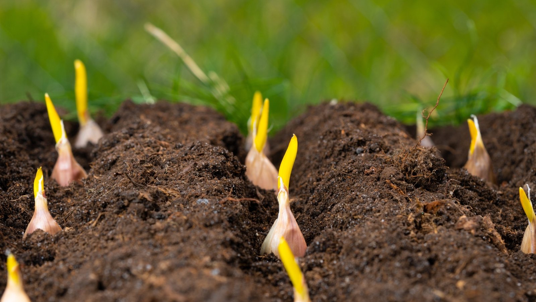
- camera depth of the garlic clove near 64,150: 484 millimetres
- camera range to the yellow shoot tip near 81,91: 533 millimetres
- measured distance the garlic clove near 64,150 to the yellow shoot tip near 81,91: 64 millimetres
